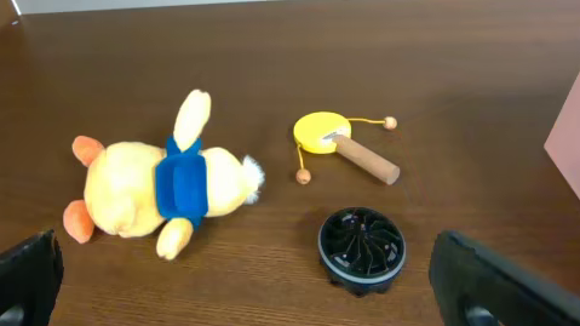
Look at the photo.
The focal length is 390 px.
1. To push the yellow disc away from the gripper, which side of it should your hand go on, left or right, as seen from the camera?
Left
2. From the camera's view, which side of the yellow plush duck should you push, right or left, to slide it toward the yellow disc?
Left
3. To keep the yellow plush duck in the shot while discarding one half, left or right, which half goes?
Right
